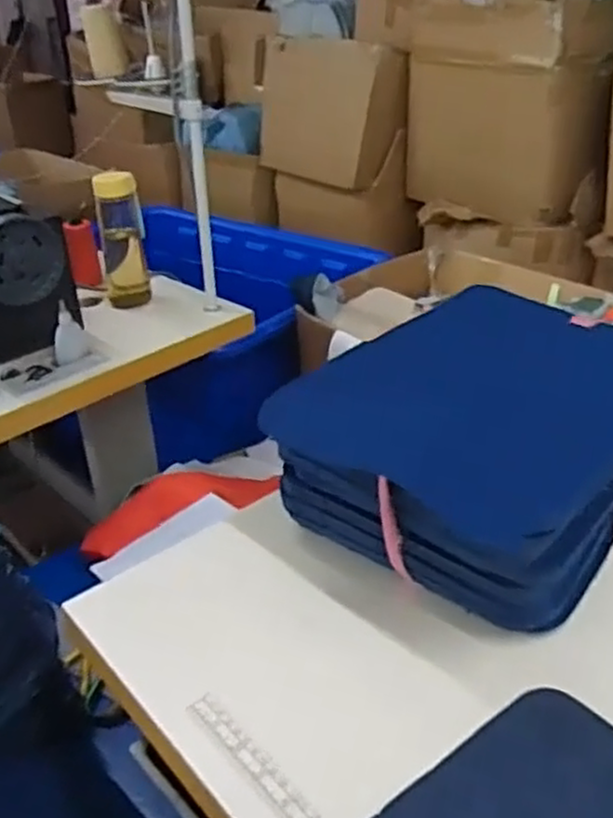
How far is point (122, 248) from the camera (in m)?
1.16
